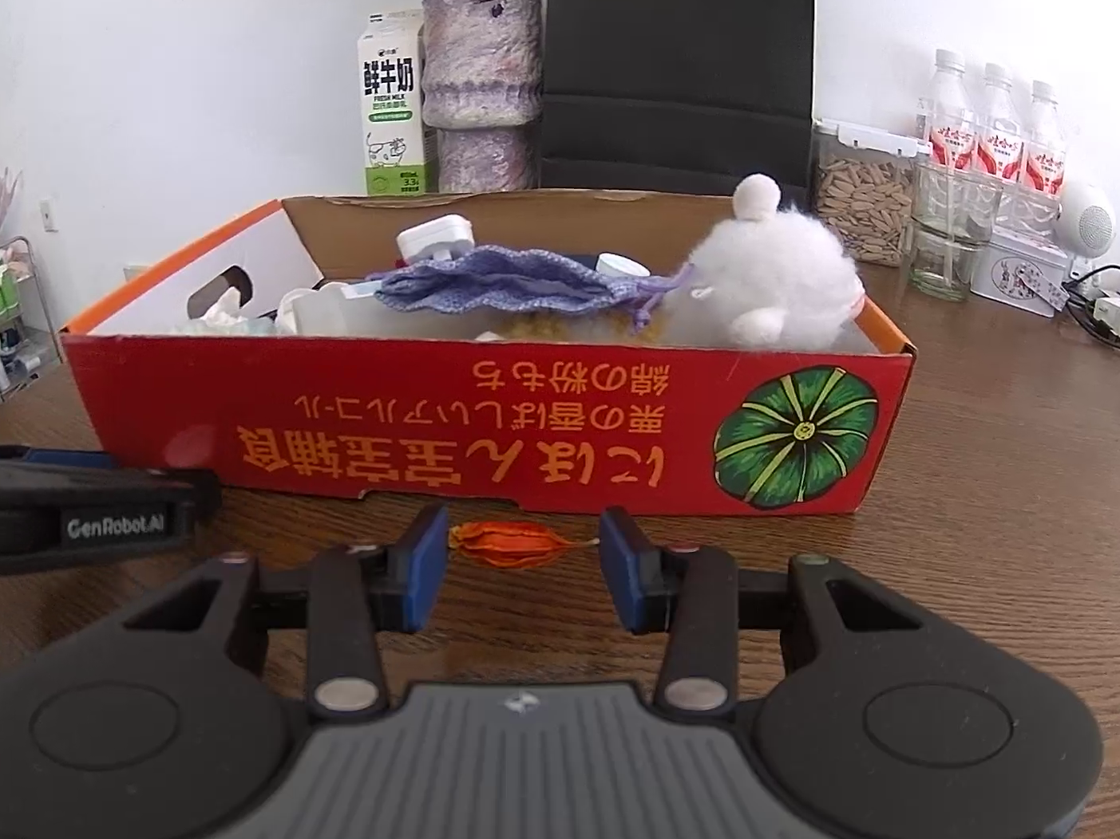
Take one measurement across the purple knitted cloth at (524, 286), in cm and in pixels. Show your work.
Physical size ≈ 1.9 cm
Edge pixels: (522, 313), (527, 250)
Size in the image = √((527 - 522)² + (313 - 250)²) = 63 px
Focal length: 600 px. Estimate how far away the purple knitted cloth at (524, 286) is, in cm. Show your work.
Distance from the camera = focal length · physical size / size in the image = 600 · 1.9 / 63 = 18.1 cm
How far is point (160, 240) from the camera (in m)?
0.988
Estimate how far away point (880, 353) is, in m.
0.184
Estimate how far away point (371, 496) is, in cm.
21.9
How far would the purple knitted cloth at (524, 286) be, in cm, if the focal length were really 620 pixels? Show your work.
Distance from the camera = focal length · physical size / size in the image = 620 · 1.9 / 63 = 18.7 cm
